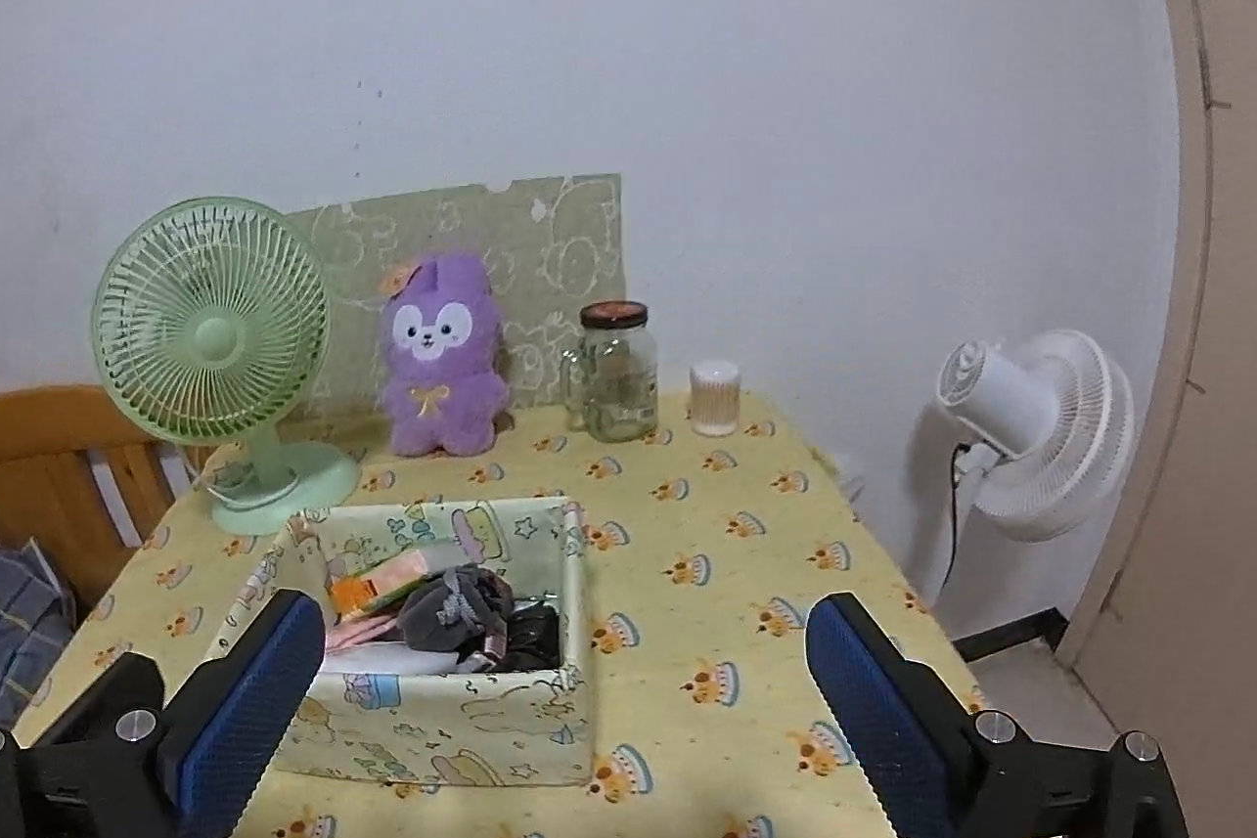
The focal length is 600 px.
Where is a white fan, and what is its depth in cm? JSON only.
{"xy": [1049, 408], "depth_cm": 57.3}
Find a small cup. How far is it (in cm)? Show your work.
Pixel: (717, 381)
Edges: (715, 360), (715, 436)
Size in the image = 436 − 360 = 76 px
Actual size ≈ 8.5 cm
Distance = focal length × actual size / size in the image = 600 × 8.5 / 76 = 67.1 cm
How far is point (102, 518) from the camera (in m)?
0.787
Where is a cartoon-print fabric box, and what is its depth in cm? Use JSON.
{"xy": [521, 726], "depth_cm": 25.9}
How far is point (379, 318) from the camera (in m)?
0.707
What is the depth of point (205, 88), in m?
0.560
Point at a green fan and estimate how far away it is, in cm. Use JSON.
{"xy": [212, 306], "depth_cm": 41.3}
